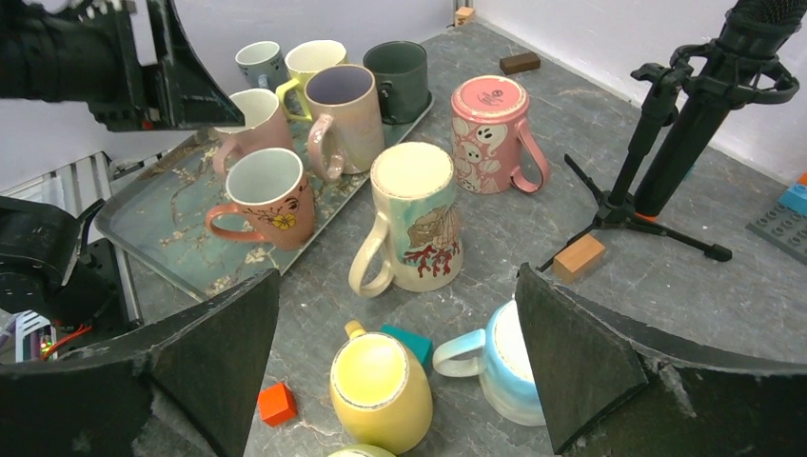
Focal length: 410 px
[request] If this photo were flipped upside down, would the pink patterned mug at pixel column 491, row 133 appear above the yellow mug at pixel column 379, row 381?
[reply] no
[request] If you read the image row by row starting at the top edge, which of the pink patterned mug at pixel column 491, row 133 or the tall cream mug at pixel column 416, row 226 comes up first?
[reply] the pink patterned mug
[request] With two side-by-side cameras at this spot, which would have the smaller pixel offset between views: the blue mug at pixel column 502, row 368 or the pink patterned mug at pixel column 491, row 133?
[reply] the pink patterned mug
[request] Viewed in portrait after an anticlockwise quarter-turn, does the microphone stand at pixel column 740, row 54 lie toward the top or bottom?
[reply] top
